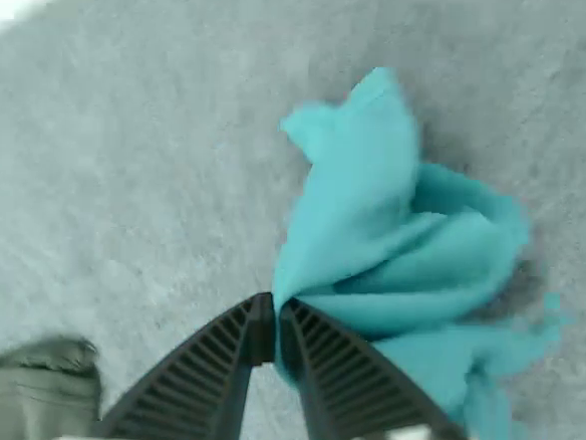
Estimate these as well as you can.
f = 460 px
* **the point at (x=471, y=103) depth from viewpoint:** 24.8 centimetres.
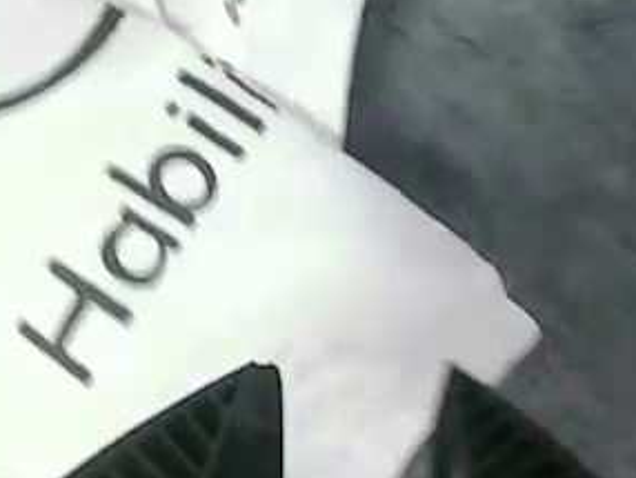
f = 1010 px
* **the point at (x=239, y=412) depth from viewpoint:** 12.3 centimetres.
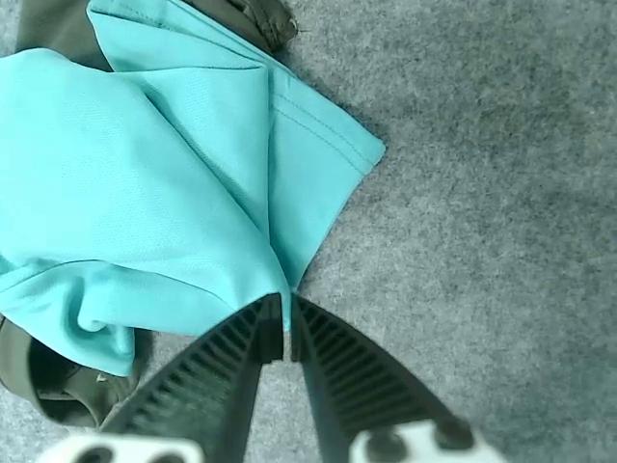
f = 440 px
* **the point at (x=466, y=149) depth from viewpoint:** 18.6 centimetres.
